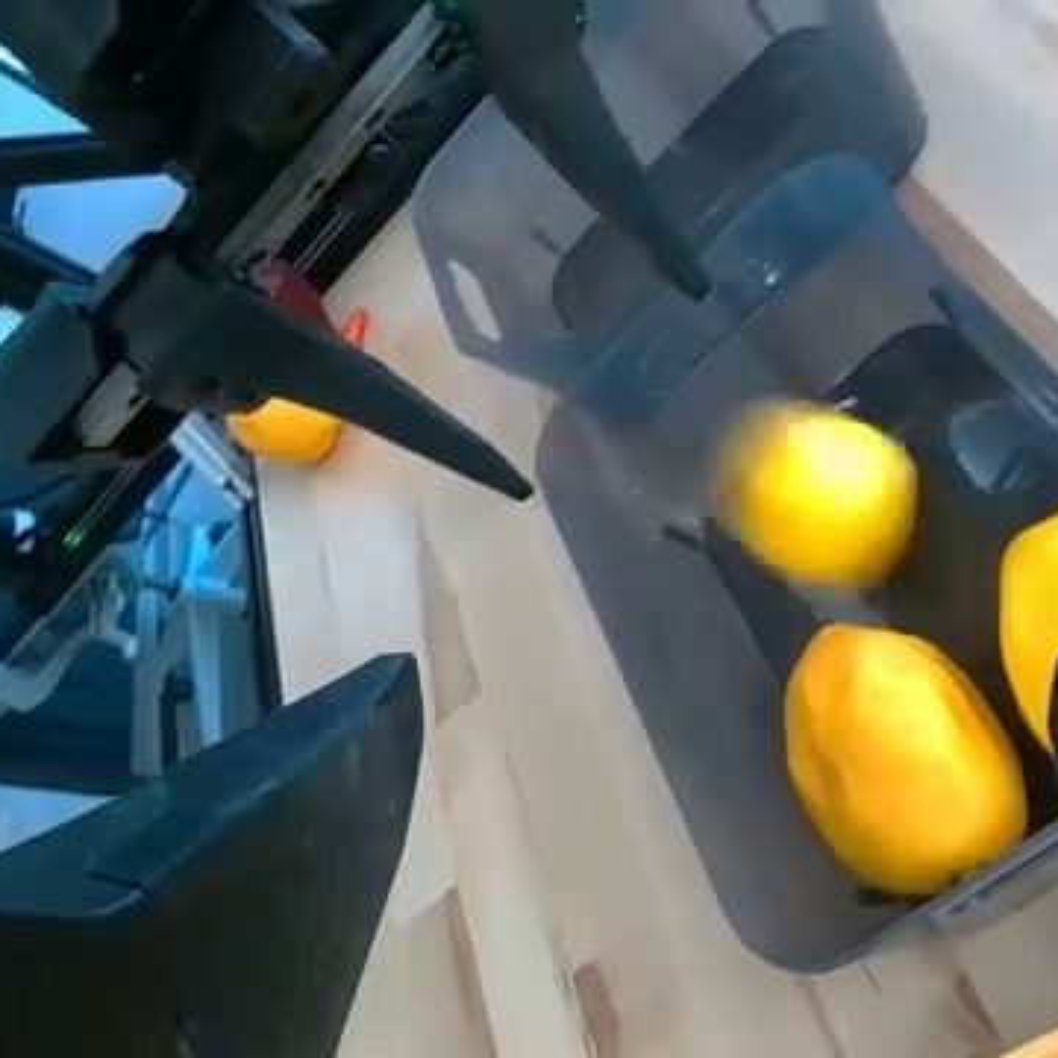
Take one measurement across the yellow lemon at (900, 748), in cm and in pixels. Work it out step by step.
Real size ≈ 5.4 cm
Endpoints: (807, 807), (981, 698)
Apparent size = √((981 - 807)² + (807 - 698)²) = 205 px
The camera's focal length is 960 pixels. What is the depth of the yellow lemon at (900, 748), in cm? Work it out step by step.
Distance = focal length × real size / apparent size = 960 × 5.4 / 205 = 25.3 cm
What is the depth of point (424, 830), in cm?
41.1
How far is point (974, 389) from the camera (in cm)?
31.8
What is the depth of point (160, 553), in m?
2.272
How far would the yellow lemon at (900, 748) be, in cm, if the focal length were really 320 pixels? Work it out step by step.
Distance = focal length × real size / apparent size = 320 × 5.4 / 205 = 8.4 cm
